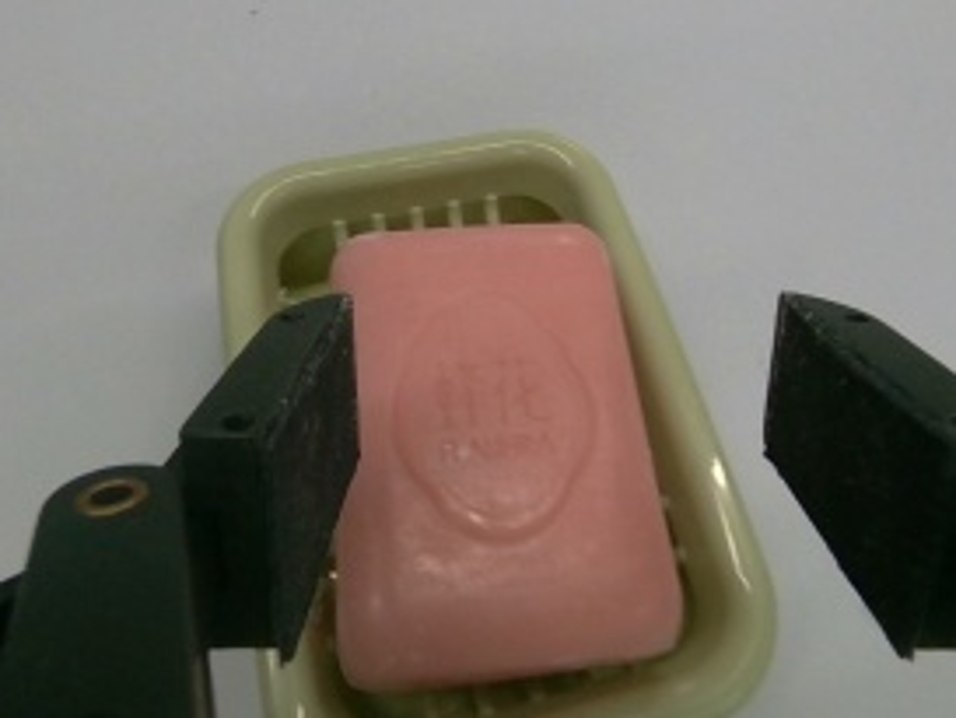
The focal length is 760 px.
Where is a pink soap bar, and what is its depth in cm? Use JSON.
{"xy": [506, 555], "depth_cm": 11.6}
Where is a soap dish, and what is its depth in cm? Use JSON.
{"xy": [506, 176], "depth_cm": 17.2}
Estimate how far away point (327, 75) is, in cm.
21.8
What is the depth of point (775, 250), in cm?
19.8
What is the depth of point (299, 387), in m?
0.074
